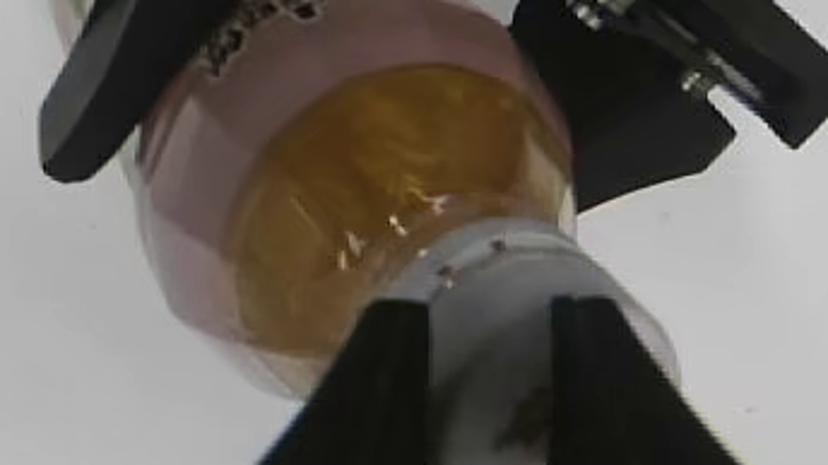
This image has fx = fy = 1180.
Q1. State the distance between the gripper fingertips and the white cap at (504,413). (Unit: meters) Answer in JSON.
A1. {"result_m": 0.009}

